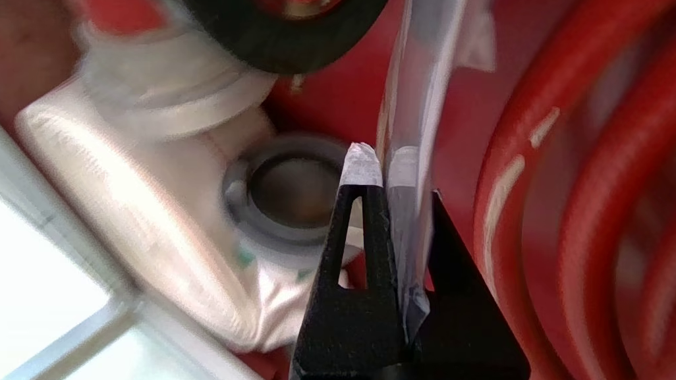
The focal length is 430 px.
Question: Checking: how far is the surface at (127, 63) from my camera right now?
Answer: 18.8 cm, roughly.

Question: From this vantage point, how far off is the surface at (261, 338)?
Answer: That's 38.6 cm.

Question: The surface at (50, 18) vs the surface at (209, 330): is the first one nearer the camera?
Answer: yes

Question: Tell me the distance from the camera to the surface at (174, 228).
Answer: That's 28.2 cm.

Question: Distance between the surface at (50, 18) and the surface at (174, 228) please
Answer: My estimate is 18.1 cm.

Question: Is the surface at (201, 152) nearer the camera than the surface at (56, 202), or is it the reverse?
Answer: That's the surface at (201, 152).

